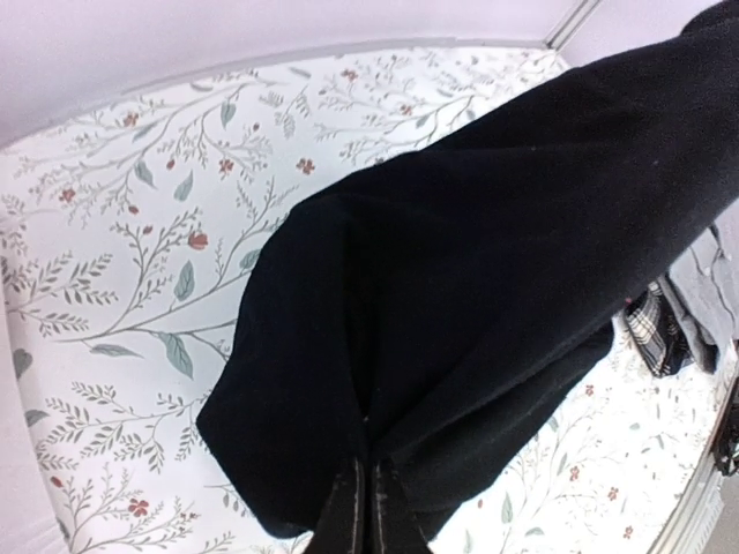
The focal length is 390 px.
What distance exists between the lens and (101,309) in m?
0.242

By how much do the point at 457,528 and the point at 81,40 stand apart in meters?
0.517

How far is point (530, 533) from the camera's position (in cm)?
27.7

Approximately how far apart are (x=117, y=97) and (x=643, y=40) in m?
0.825

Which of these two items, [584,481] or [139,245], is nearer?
[139,245]

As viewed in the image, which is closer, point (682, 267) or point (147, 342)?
point (147, 342)

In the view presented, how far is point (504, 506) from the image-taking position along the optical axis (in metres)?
0.281

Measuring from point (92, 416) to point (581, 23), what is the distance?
0.942m

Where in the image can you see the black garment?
(485, 289)

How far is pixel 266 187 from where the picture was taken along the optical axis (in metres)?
0.320

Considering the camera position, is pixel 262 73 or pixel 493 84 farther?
pixel 493 84

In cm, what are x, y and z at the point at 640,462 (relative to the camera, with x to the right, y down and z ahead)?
(31.7, 22.0, 34.2)

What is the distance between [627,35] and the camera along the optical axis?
53.7 cm

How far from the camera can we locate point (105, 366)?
23.0 cm

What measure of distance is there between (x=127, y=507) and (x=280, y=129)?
33.6cm

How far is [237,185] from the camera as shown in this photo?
31.2 centimetres

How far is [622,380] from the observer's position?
373 mm

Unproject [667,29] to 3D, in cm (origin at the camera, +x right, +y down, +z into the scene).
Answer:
(53.8, -43.2, 46.4)
